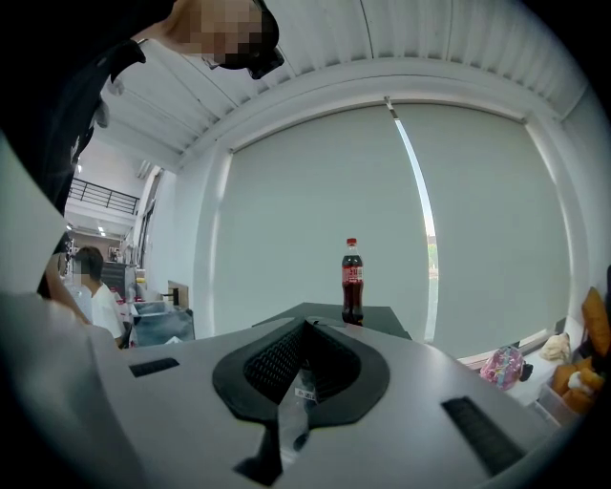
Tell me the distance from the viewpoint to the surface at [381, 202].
78.9 cm.

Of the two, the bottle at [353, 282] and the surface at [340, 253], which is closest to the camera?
The bottle at [353, 282].

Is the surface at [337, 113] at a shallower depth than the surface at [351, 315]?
No.

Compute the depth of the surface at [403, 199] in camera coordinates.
74.3 cm.

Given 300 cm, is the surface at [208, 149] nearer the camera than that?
Yes.

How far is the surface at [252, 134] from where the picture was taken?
125.6 cm.

